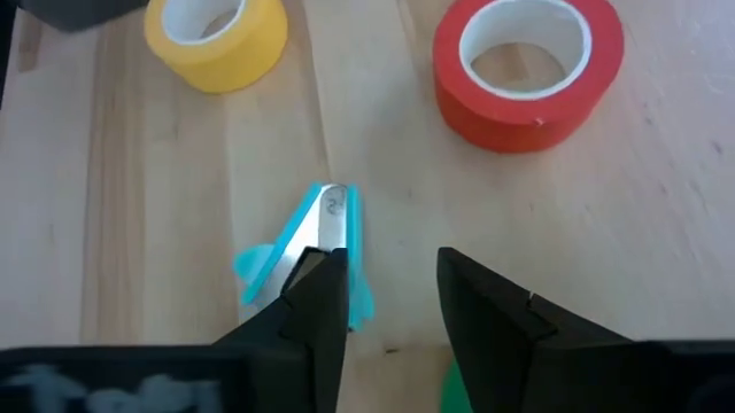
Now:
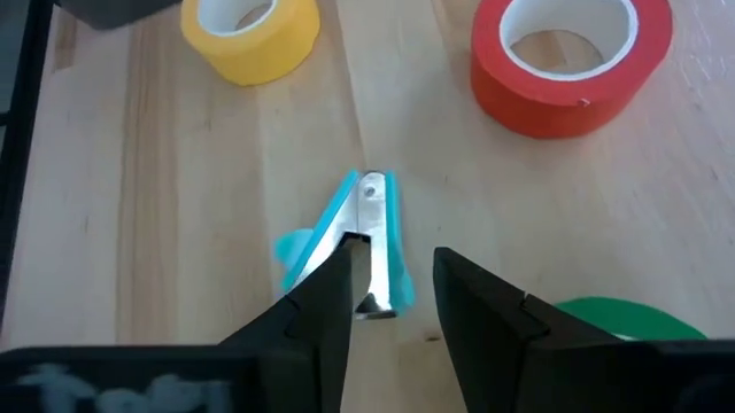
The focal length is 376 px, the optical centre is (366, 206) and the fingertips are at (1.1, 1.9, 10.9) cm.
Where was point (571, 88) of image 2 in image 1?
[526, 107]
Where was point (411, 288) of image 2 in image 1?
[371, 301]
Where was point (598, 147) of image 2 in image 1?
[558, 161]
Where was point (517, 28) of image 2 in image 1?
[479, 42]
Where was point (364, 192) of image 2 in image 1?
[326, 205]
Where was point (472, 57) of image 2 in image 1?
[434, 72]
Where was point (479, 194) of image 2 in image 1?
[440, 208]
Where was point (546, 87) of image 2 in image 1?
[502, 106]
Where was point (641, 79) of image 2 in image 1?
[594, 98]
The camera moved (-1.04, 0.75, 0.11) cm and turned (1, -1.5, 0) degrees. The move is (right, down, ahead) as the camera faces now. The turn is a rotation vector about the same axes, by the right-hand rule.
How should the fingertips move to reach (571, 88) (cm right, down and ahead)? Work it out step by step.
Same point in image 1: (526, 107)
Lens distortion: small
Corrected for the turn = (526, 107) rotated by (-1, 1.5, 0) degrees = (537, 113)
Shift in x = 537 − 571 = -34 px
Pixels from centre = 537 − 366 = 171 px
Depth = (focal length × move right − pixels from centre × move ahead) ÷ shift = (376 × (-1.04) − 171 × 0.11) ÷ (-34) = (-391.04 − 18.81) ÷ (-34) = -409.85 ÷ (-34) = 12.1 cm
Right of the camera = (x − centre x) × depth ÷ focal length = (571 − 366) × 12.1 ÷ 376 = 6.6 cm
Down from the camera = (y − centre y) × depth ÷ focal length = (88 − 206) × 12.1 ÷ 376 = -3.8 cm
Offset = (right, down, depth) − fingertips = (6.6, -3.8, 12.1) − (1.1, 1.9, 10.9) = (5.5, -5.7, 1.2) cm
Would the fingertips close on that exact spot? no
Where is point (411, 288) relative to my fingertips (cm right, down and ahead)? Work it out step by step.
Same point in image 1: (371, 301)
Lens distortion: small
Corrected for the turn = (371, 301) rotated by (-1, 1.5, 0) degrees = (381, 308)
Shift in x = 381 − 411 = -30 px
Pixels from centre = 381 − 366 = 15 px
Depth = (focal length × move right − pixels from centre × move ahead) ÷ shift = (376 × (-1.04) − 15 × 0.11) ÷ (-30) = (-391.04 − 1.65) ÷ (-30) = -392.69 ÷ (-30) = 13.1 cm
Right of the camera = (x − centre x) × depth ÷ focal length = (411 − 366) × 13.1 ÷ 376 = 1.6 cm
Down from the camera = (y − centre y) × depth ÷ focal length = (288 − 206) × 13.1 ÷ 376 = 2.9 cm
Offset = (right, down, depth) − fingertips = (1.6, 2.9, 13.1) − (1.1, 1.9, 10.9) = (0.5, 1.0, 2.2) cm
Would the fingertips close on that exact spot? no
